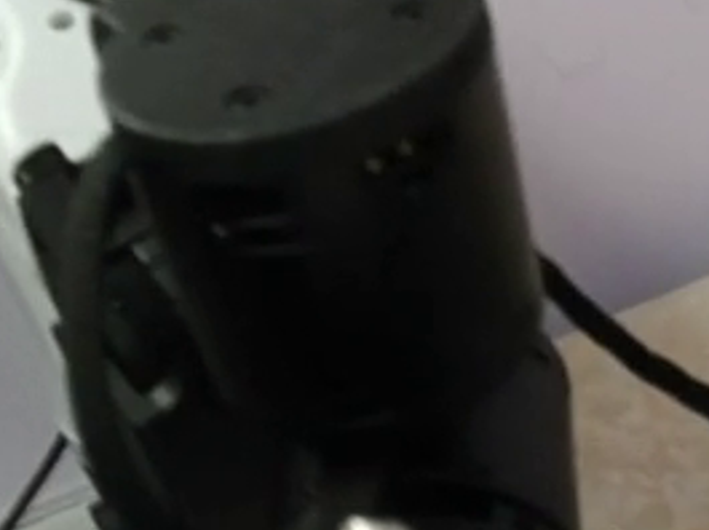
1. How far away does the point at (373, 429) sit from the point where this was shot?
About 20 cm.
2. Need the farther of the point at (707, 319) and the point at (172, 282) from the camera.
The point at (707, 319).
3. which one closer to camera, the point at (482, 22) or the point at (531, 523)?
The point at (482, 22).
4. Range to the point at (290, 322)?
About 19 cm.
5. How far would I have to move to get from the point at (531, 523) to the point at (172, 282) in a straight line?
About 7 cm.
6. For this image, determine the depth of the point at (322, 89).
About 18 cm.
